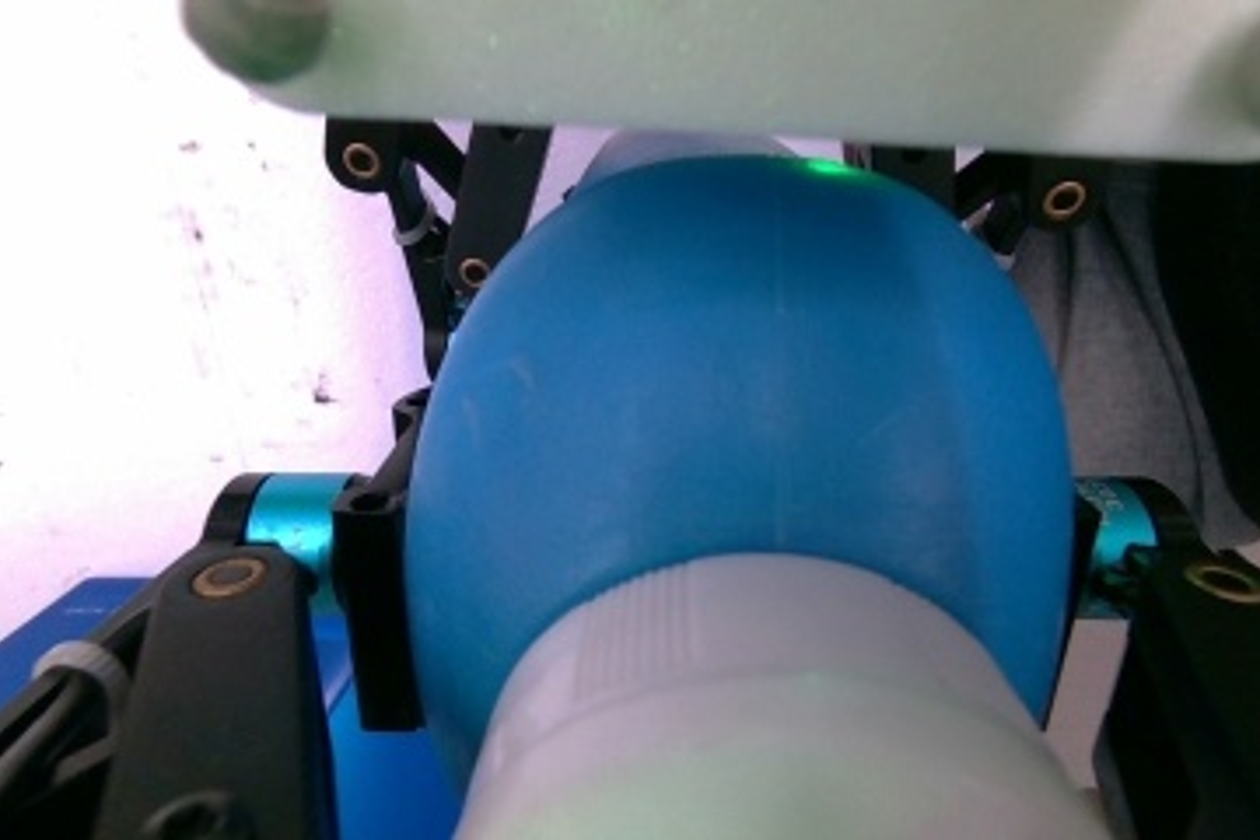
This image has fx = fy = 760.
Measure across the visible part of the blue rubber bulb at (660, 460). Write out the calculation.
Real span ≈ 7.0 cm
Edge pixels: (415, 490), (1058, 412)
Span in the image = sqrt((1058 - 415)^2 + (490 - 412)^2) = 648 px
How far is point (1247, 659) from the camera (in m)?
0.07
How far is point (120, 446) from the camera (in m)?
0.32
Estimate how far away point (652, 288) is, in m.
0.08
